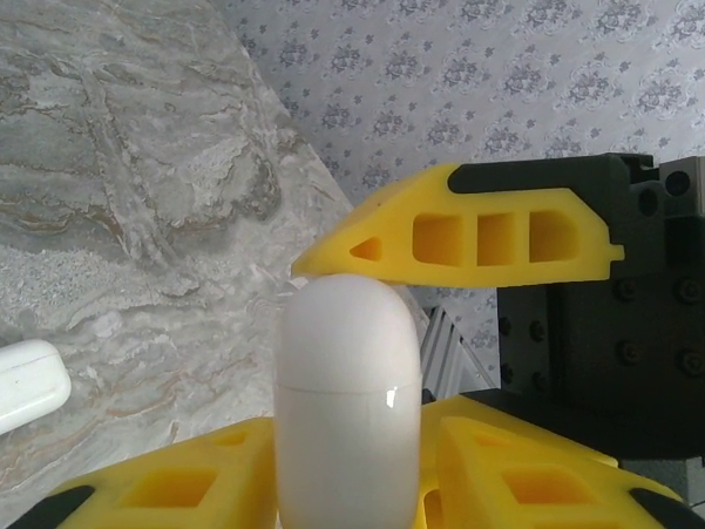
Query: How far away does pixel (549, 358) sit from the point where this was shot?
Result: 0.133 m
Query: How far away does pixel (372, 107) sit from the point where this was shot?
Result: 0.720 m
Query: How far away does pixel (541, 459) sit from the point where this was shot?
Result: 0.072 m
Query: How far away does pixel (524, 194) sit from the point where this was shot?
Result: 0.094 m
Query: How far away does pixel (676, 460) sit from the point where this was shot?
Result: 0.094 m
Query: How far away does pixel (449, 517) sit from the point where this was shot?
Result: 0.082 m
